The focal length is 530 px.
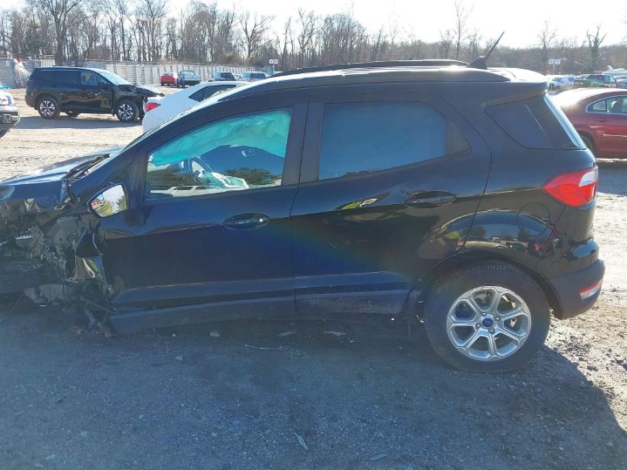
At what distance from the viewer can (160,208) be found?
11.0 ft

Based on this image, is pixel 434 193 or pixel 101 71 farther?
pixel 101 71

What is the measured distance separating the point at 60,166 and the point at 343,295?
265 centimetres

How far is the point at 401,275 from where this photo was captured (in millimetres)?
3352

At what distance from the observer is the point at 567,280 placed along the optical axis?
3.32 m

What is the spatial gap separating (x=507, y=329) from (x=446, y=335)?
39 cm

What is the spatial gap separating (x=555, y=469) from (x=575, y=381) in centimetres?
90

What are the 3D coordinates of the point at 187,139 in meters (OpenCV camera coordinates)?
(-0.81, -0.62, 3.44)

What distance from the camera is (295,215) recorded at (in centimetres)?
326

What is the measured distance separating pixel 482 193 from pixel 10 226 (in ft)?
10.6

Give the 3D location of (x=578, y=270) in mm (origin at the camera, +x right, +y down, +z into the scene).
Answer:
(1637, 221, 3331)

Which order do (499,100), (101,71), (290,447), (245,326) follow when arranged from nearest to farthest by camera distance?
1. (290,447)
2. (499,100)
3. (245,326)
4. (101,71)

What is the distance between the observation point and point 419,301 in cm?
341

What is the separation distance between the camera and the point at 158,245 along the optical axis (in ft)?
11.0

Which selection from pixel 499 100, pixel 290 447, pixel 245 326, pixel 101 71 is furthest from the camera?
pixel 101 71

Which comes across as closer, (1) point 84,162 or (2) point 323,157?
(2) point 323,157

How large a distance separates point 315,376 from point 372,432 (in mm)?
620

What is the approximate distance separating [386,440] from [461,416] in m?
0.50

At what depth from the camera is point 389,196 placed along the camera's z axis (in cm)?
323

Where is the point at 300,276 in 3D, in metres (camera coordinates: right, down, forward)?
(-0.08, 0.27, 3.38)

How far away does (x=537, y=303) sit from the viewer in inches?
131

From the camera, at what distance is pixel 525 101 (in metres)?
3.33
